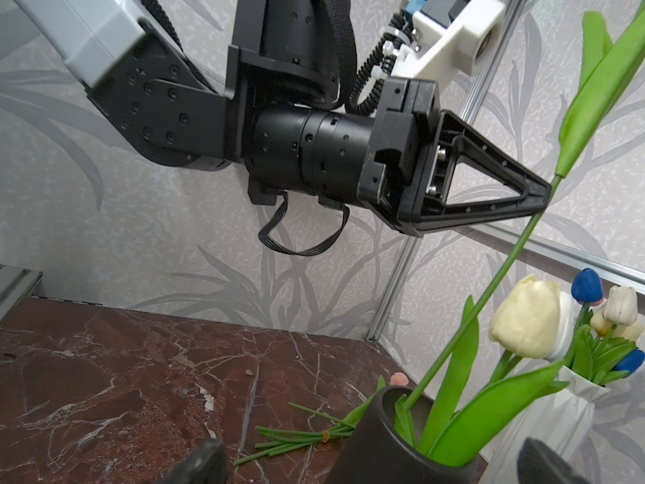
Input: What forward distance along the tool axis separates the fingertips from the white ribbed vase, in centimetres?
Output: 21.4 centimeters
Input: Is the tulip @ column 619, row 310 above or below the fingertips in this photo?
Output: above
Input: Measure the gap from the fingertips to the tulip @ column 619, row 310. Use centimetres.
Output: 40.3 centimeters
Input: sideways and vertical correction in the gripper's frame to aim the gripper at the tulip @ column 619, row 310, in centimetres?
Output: 30.1 centimeters right, then 11.0 centimeters down
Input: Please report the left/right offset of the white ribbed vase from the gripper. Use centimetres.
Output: 24.5 centimeters right
